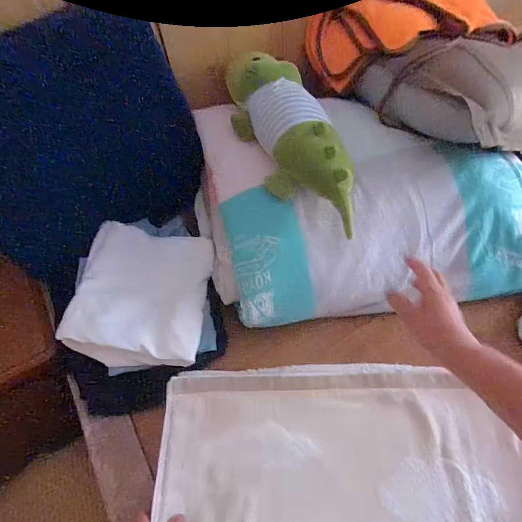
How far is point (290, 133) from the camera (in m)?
0.505
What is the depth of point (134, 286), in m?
0.555
